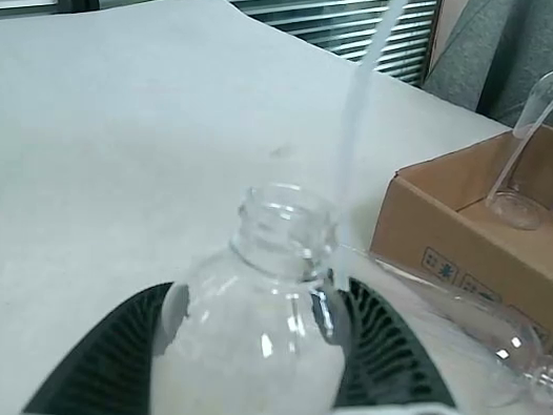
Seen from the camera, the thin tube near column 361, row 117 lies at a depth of 18.2 in.
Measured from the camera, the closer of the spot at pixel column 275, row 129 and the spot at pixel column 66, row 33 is the spot at pixel column 275, row 129.
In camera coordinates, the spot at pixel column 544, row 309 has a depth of 8.4 in.
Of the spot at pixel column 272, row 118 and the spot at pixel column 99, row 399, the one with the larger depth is the spot at pixel column 272, row 118.
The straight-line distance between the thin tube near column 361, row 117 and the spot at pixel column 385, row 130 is 1.2 in.
